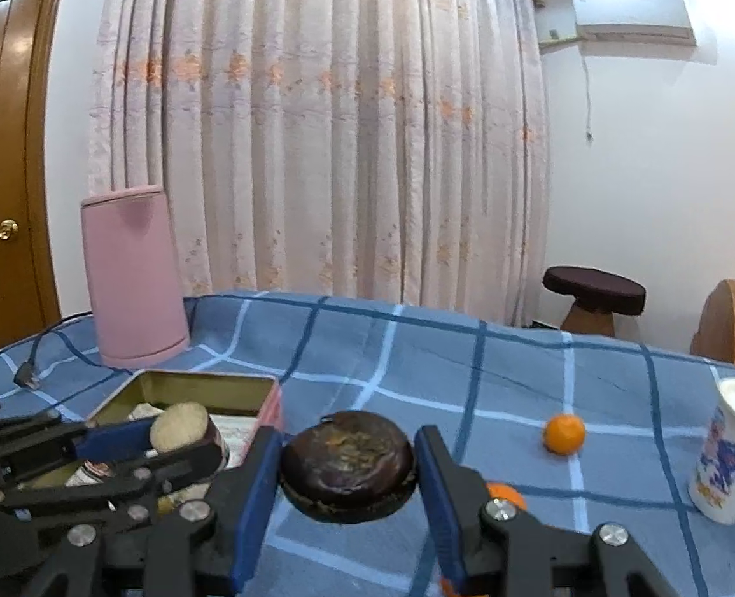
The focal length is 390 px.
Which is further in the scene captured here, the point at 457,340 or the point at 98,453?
the point at 457,340

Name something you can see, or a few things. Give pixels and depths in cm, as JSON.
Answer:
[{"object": "tin", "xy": [268, 406], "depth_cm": 28.7}, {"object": "dark brown round fruit", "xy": [347, 463], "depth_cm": 10.3}]

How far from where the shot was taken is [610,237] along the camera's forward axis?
2137mm

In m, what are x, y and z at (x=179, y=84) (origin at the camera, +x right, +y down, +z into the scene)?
(-0.536, -0.647, 0.929)

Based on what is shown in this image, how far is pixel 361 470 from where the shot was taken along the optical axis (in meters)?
0.10

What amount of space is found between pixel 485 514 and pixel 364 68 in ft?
5.24

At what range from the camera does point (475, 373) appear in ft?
1.33

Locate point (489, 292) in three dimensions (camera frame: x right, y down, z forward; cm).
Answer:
(70.5, -4.4, 219.4)

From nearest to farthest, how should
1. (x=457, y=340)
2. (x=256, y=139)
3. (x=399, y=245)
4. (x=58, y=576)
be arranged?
1. (x=58, y=576)
2. (x=457, y=340)
3. (x=256, y=139)
4. (x=399, y=245)

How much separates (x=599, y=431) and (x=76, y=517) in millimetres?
405

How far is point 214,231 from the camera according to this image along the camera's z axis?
1.14 meters

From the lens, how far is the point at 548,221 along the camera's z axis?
7.924 ft

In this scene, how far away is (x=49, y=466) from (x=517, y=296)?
99.28 inches

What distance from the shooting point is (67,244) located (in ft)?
2.99

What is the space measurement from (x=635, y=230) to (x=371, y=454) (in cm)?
258.6

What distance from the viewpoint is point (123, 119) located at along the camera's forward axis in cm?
84.4

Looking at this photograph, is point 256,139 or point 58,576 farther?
point 256,139

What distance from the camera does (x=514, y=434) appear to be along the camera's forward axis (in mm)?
328
